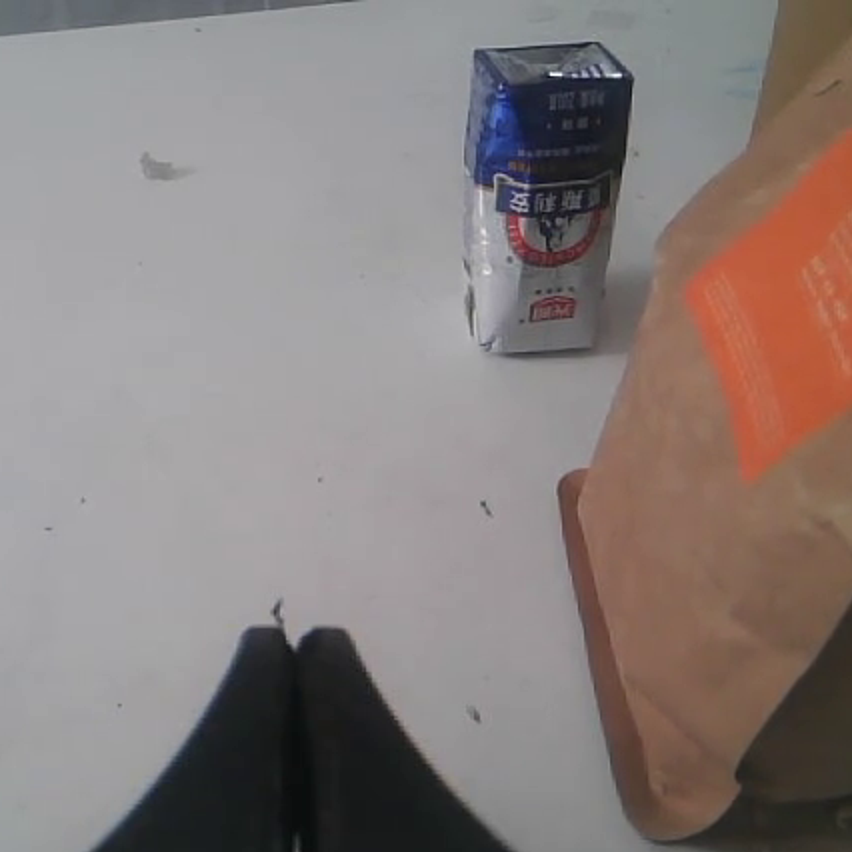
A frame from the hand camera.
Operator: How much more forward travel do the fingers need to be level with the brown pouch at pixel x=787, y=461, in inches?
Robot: It's 2.4 inches.
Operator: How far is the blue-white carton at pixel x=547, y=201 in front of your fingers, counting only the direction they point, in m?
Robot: That'd be 0.225 metres.
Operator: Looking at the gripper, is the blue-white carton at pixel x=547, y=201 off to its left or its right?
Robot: Right.
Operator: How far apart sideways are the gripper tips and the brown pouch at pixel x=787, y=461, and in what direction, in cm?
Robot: Should be 8.7 centimetres right.
